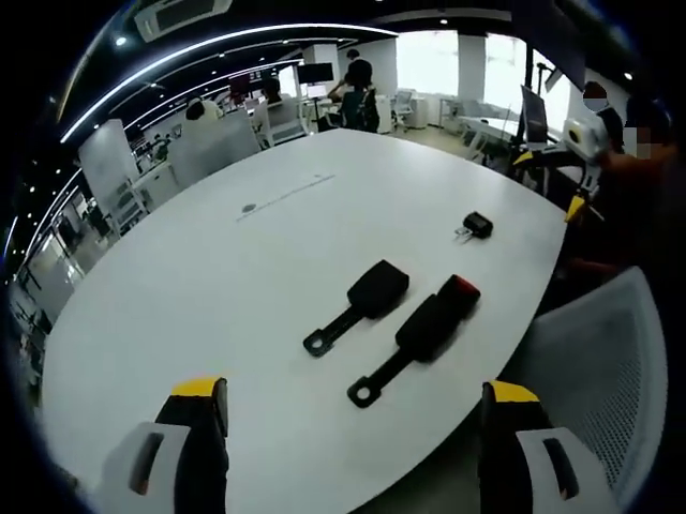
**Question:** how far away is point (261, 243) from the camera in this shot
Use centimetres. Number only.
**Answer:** 41.5

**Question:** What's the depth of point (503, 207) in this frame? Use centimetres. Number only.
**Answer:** 44.5

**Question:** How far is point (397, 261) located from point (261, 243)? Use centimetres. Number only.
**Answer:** 26.0

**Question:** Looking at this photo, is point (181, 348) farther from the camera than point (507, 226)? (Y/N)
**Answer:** N

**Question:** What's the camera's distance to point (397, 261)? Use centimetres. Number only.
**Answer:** 35.0

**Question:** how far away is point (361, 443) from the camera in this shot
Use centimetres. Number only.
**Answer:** 18.6

